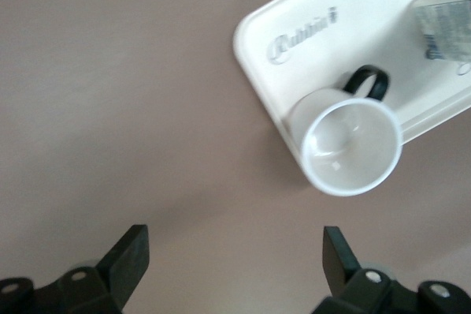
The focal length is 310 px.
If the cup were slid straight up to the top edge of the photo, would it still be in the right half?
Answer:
yes
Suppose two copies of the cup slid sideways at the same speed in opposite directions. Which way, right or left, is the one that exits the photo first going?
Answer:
right
